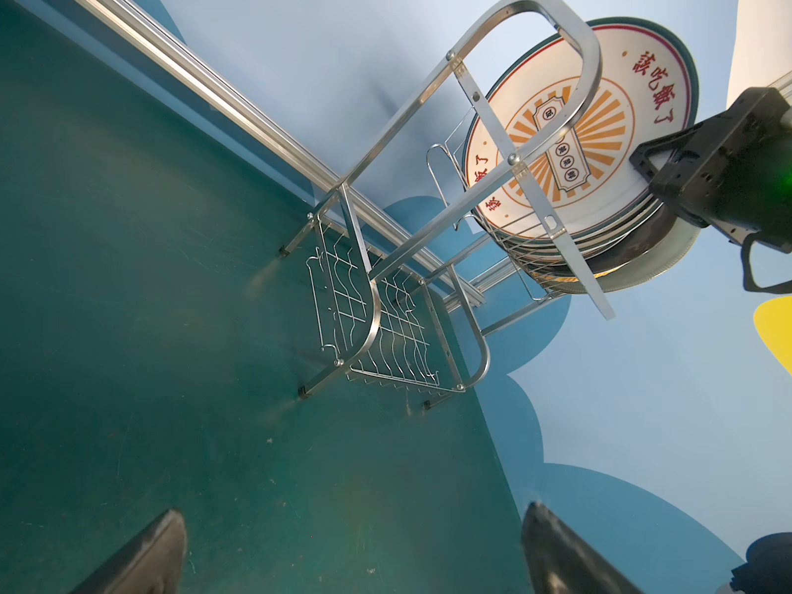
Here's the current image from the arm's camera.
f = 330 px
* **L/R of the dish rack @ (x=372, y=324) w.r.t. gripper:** right
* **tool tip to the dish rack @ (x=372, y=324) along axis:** 25 centimetres
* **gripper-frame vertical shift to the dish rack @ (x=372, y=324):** 7 centimetres down
